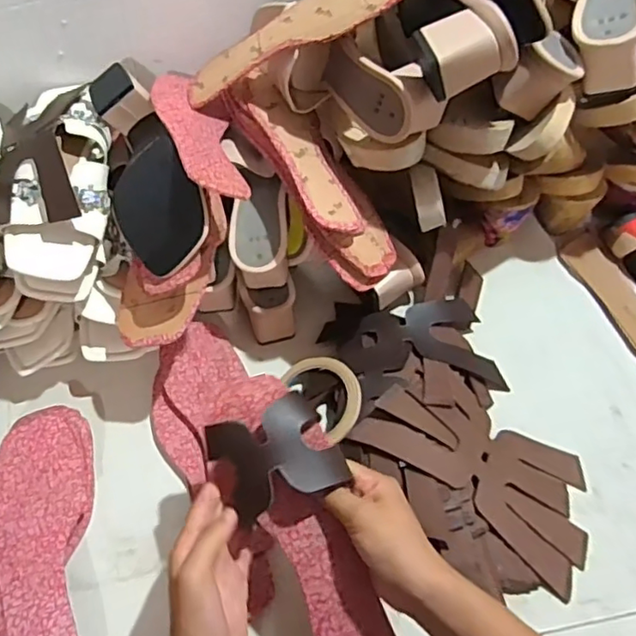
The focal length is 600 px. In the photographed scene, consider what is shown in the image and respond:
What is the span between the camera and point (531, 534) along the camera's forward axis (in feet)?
1.85

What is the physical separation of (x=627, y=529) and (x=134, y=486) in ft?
1.47

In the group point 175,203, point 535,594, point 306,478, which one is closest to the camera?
point 306,478

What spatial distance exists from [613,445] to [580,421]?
33 mm

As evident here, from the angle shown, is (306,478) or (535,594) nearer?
(306,478)

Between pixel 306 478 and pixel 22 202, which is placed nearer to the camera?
pixel 306 478

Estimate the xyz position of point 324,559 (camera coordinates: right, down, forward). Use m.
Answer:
(0.001, 0.176, 0.461)

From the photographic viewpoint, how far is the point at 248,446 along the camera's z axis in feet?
1.44

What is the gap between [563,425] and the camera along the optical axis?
630mm

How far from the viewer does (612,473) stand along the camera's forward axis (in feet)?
2.00

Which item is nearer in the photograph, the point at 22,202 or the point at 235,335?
the point at 22,202

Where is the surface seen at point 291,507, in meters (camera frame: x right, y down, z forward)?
(-0.023, 0.141, 0.463)

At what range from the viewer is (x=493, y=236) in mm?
710

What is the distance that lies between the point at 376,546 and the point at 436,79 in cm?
35.5

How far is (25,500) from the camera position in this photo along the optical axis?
526 millimetres

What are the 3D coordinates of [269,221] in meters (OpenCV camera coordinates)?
(-0.052, -0.098, 0.591)

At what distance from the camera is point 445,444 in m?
0.57

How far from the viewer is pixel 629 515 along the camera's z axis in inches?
23.23

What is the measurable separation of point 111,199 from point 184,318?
0.431 ft

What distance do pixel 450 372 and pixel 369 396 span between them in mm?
91

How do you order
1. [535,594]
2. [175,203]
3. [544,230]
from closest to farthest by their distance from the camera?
1. [175,203]
2. [535,594]
3. [544,230]

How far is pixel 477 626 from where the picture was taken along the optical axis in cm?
40.6

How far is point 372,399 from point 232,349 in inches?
6.36
